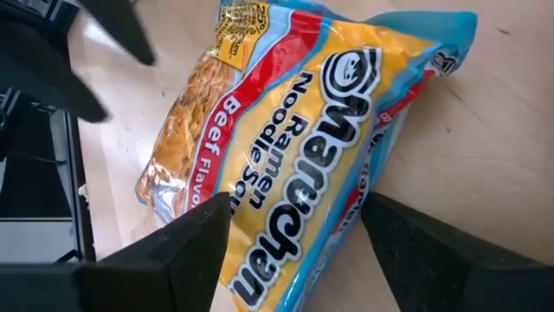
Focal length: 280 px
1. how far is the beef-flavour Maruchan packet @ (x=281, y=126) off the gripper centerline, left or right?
left: 0.9cm
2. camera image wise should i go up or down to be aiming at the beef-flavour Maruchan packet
up
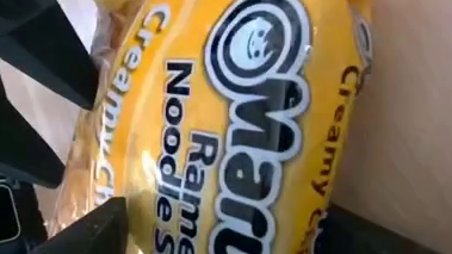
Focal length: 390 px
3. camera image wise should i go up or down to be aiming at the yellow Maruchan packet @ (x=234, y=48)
up
